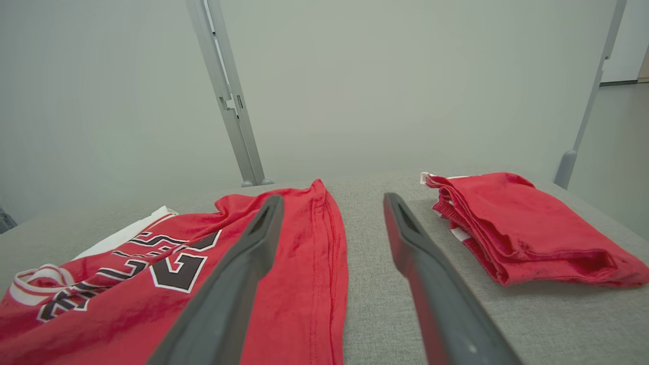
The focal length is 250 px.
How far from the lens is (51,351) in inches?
7.66

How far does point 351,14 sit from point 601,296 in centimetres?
66.4

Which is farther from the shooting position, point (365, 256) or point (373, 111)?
point (373, 111)

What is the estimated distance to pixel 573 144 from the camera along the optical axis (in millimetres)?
718

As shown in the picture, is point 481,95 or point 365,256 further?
point 481,95

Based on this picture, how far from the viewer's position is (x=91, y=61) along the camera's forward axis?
2.166 feet

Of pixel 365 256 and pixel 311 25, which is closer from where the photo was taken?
pixel 365 256

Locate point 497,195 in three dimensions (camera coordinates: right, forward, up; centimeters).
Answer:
(20.5, 29.2, -1.7)

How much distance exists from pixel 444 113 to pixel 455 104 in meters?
0.04

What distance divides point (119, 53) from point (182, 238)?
65.0cm

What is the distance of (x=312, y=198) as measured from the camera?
36.9cm

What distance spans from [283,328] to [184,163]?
2.397 feet

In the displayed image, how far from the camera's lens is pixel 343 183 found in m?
0.46

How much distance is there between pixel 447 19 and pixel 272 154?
1.907ft

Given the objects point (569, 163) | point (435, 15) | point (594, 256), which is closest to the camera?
point (594, 256)

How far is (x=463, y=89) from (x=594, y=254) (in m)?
0.57

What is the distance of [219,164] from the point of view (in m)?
0.79

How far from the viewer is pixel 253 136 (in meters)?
0.75

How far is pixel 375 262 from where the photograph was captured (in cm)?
26.9

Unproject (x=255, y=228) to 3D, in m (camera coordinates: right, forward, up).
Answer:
(-0.025, 0.092, -0.017)

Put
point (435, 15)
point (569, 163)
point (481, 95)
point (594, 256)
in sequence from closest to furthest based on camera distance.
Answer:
point (594, 256), point (435, 15), point (481, 95), point (569, 163)

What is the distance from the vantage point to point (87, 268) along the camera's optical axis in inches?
11.58

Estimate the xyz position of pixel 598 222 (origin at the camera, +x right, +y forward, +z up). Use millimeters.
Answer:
(341, 296, -51)
